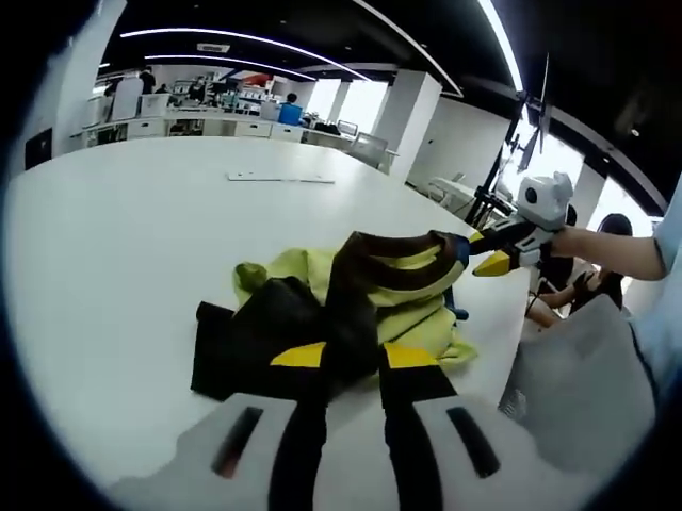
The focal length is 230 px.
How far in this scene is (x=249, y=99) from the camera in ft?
14.29

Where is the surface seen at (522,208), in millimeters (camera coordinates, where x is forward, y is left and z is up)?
(250, -246, 61)

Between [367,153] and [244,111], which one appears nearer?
[367,153]

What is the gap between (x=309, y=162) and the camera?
71.6 cm

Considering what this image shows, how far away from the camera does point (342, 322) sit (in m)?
0.13

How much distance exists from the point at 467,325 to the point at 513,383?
0.362ft

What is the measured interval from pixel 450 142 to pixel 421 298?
513.9 centimetres

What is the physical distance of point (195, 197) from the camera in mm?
315

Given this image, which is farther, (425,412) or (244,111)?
(244,111)

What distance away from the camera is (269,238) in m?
0.29

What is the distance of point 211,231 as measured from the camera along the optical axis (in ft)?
0.85

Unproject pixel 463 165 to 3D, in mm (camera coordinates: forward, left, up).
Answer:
(4148, -2392, 1827)

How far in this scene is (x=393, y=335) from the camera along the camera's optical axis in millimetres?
179

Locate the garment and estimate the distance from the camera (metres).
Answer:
(353,292), 0.154 metres

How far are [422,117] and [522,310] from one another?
14.763ft

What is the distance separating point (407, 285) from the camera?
193mm

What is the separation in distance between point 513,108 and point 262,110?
4454 mm

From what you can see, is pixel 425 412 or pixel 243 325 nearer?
pixel 425 412
